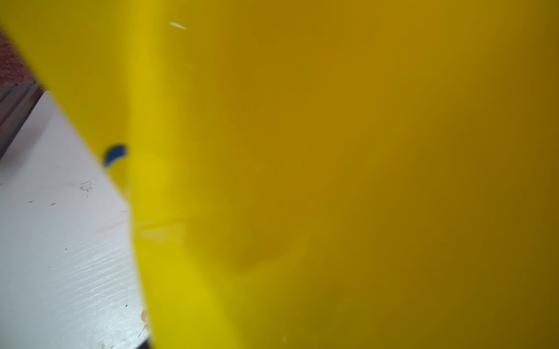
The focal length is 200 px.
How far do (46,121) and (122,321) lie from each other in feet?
1.211

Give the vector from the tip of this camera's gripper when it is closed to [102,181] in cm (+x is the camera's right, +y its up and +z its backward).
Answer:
(-20.2, 4.0, -13.1)

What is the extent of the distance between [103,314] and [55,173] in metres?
0.196

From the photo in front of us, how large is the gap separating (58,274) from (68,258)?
0.012m

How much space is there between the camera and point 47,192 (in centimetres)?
21.6

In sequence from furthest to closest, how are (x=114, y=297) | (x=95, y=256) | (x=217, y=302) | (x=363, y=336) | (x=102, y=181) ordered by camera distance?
(x=102, y=181), (x=95, y=256), (x=114, y=297), (x=217, y=302), (x=363, y=336)

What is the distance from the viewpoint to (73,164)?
24.7 cm

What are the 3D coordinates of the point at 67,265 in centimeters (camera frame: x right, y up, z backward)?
(-17.4, -7.4, -16.3)

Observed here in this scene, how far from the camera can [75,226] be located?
0.187 m

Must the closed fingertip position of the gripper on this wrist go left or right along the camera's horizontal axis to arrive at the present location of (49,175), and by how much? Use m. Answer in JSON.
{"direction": "left", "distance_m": 0.273}

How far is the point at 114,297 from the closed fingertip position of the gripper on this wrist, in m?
0.137

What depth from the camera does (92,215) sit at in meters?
0.195

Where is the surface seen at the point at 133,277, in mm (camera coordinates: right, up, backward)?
(-113, -79, -156)

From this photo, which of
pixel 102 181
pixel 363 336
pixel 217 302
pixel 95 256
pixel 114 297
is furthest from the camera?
pixel 102 181

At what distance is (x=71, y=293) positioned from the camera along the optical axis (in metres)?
0.149

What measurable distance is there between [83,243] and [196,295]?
0.175 meters

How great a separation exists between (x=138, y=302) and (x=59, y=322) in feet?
0.166

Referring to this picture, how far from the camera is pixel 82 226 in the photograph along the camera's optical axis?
187mm

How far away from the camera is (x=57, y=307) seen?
143 millimetres

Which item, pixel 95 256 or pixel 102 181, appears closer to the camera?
pixel 95 256

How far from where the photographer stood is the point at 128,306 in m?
0.142

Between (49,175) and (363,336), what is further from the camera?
(49,175)

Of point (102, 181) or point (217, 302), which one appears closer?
point (217, 302)

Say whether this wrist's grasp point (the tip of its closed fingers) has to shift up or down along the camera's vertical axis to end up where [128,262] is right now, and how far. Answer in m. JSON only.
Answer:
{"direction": "down", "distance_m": 0.021}

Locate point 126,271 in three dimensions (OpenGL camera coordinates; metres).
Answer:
(-0.121, -0.076, -0.159)

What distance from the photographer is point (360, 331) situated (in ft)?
0.205
